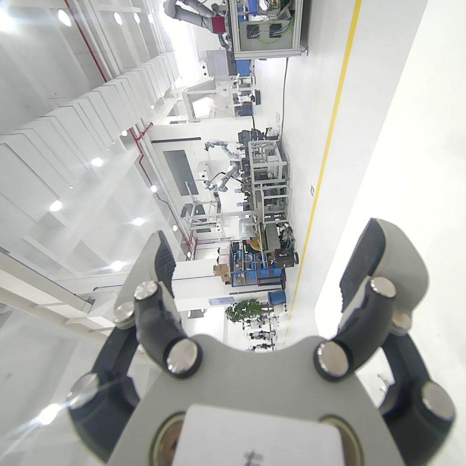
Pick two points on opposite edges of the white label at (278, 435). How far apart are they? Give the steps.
Real size: about 3.5 cm
Edges: (180, 435), (339, 435)
Apparent size = 339 - 180 = 159 px
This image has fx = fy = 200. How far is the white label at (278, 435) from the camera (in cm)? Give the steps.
Depth = focal length * real size / apparent size = 200 * 3.5 / 159 = 4.4 cm
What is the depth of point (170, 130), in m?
6.41
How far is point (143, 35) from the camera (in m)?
5.83
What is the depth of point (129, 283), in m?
0.09
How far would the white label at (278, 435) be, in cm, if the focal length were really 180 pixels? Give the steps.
Depth = focal length * real size / apparent size = 180 * 3.5 / 159 = 4.0 cm
